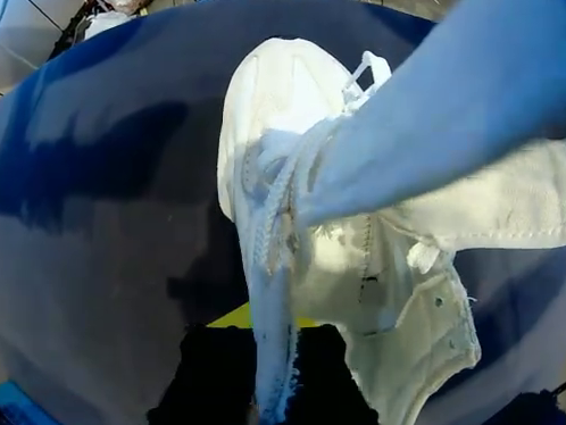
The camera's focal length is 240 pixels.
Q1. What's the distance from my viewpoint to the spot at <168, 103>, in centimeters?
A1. 17.7 cm or so.

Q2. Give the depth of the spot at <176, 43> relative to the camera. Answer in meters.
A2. The camera is 0.182 m from the spot at <176, 43>.

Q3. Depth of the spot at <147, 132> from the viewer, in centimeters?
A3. It's 17.5 cm away.

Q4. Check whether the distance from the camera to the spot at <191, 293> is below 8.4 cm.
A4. No.

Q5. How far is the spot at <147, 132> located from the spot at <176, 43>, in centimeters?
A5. Around 10.4 cm.

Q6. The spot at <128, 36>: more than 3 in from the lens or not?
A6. Yes.

